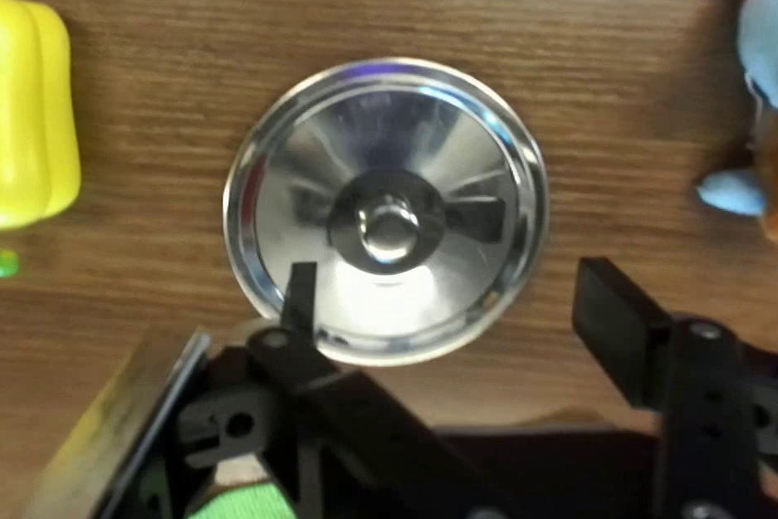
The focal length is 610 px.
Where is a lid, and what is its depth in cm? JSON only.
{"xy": [386, 185], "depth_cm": 19.2}
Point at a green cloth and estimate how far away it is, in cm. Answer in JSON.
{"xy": [253, 499], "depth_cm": 23.4}
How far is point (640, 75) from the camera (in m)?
0.186
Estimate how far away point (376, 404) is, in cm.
8.9
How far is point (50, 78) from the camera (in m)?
0.168
